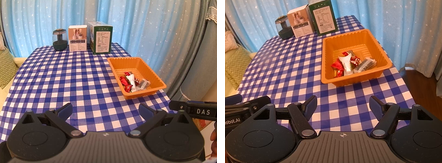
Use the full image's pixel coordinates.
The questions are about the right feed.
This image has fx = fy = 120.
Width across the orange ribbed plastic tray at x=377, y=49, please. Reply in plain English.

Just about 21.8cm.

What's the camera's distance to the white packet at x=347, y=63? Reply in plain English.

Close to 43.0cm.

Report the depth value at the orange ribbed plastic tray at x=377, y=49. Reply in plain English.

The orange ribbed plastic tray at x=377, y=49 sits about 41.9cm away.

